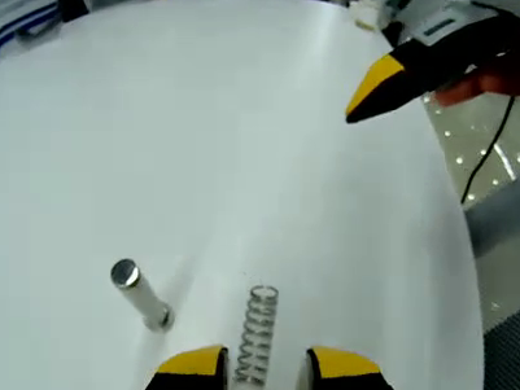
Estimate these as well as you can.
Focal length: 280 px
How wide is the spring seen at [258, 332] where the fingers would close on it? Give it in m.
0.016 m wide.
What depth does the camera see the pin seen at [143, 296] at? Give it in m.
About 0.099 m from the camera.
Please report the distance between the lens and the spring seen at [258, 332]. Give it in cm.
That's 13.7 cm.
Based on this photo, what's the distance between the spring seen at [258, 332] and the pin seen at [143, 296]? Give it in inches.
I get 2.6 in.
